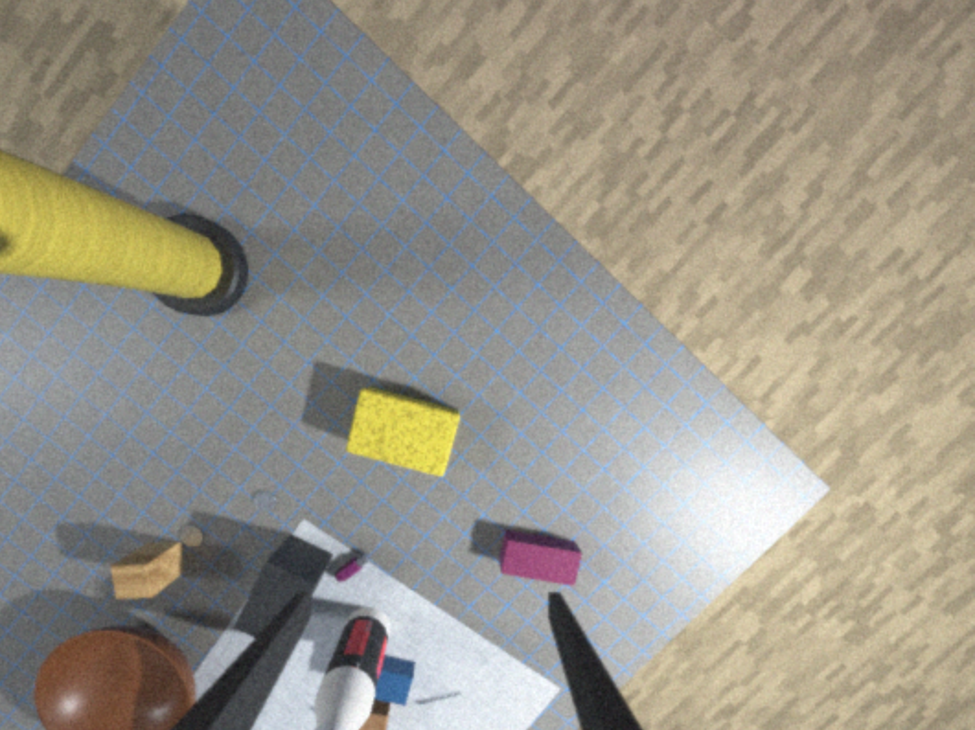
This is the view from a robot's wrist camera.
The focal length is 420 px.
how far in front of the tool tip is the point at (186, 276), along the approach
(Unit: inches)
Approximately 9.4 in.

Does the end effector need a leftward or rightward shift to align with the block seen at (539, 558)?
Right, I think.

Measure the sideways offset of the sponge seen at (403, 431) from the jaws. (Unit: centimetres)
Looks like 4.6 cm to the left.

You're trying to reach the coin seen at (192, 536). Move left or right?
That's left.

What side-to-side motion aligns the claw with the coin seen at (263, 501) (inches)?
From here, 7.8 in to the left.

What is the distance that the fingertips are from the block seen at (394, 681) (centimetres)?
39.8 cm away.

